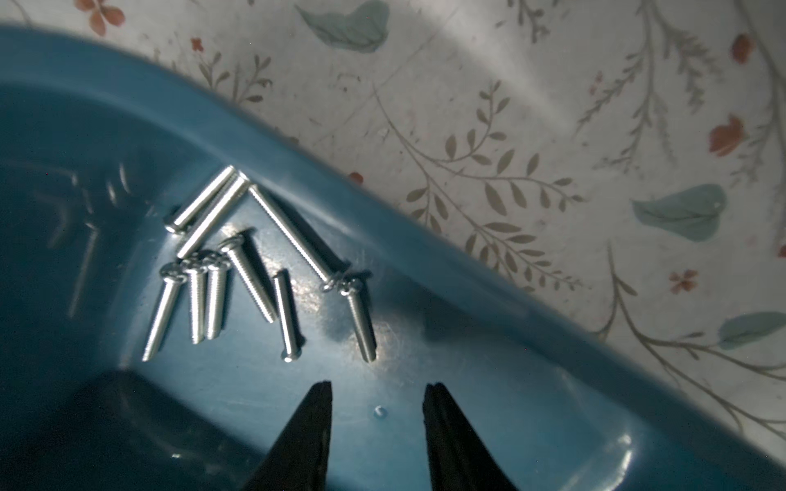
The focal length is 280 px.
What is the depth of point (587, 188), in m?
0.099
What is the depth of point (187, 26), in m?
0.086
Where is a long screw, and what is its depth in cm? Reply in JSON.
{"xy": [328, 277], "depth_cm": 10.4}
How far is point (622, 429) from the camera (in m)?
0.123
